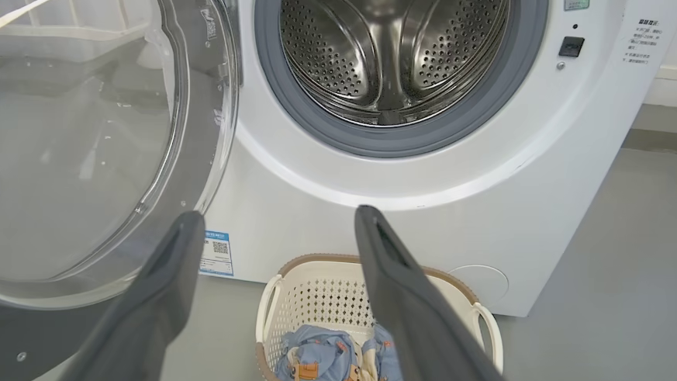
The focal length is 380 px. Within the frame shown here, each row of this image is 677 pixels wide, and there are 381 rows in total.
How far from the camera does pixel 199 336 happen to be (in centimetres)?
59.7

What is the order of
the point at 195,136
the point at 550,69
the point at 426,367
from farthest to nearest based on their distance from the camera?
the point at 550,69 → the point at 195,136 → the point at 426,367

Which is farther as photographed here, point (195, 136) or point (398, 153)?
point (398, 153)

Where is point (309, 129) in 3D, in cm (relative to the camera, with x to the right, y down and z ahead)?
(-3.8, -8.0, 50.5)

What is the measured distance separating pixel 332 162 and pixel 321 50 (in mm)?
333

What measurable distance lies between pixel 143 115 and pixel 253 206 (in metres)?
0.26

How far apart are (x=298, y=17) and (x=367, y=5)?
0.14 m

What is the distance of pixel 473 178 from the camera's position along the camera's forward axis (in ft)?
1.75

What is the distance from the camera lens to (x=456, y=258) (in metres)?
0.60

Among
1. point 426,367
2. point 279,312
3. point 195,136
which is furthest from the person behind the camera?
point 279,312

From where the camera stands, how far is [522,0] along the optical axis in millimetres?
405

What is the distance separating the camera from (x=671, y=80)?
1348 mm

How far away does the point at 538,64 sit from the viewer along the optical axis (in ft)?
1.46

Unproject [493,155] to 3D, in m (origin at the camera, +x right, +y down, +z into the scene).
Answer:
(0.197, -0.045, 0.514)

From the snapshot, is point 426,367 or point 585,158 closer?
point 426,367

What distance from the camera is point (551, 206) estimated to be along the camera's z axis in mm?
538

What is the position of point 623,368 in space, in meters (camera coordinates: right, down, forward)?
(0.423, 0.264, 0.636)

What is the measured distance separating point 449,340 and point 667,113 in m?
1.68

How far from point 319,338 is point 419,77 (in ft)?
1.72

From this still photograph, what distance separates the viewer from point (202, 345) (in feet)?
1.92

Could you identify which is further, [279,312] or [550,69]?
[279,312]

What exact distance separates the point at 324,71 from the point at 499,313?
538 mm

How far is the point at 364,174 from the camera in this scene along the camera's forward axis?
544mm
